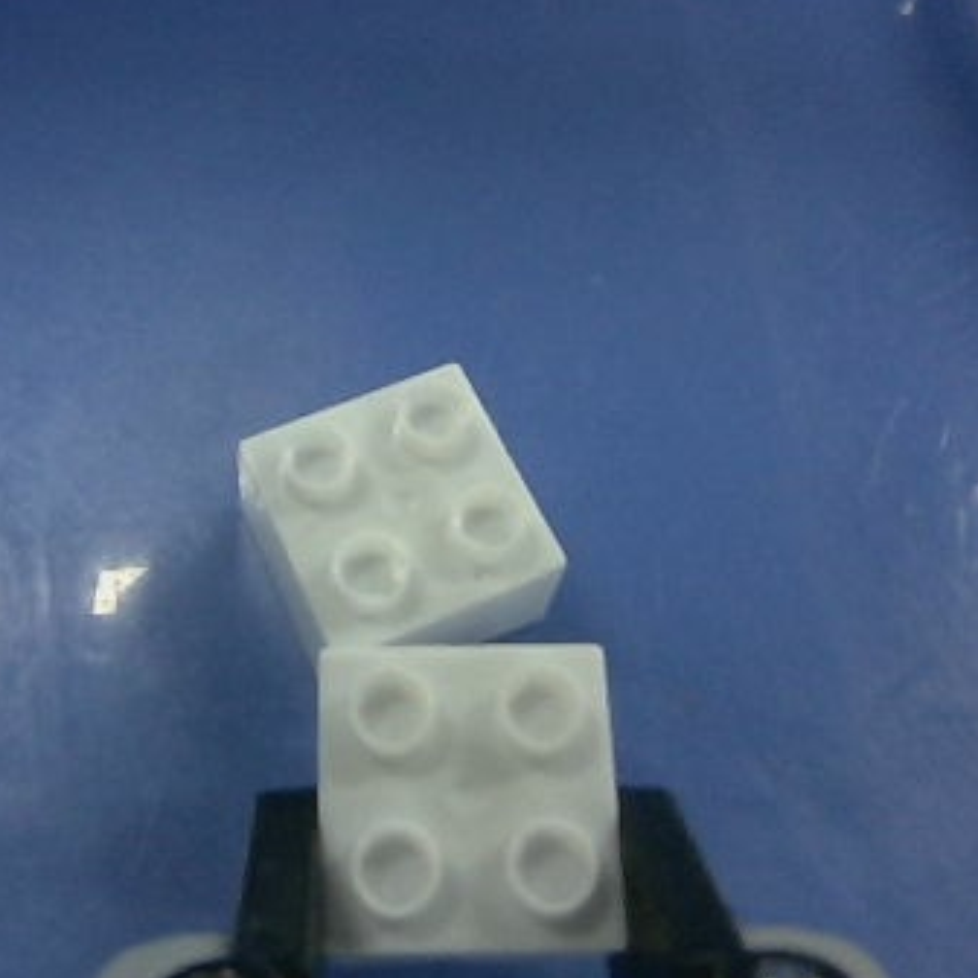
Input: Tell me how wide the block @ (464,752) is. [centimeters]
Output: 3.1 cm or so.
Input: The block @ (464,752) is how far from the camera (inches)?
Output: It's roughly 5.7 in from the lens.
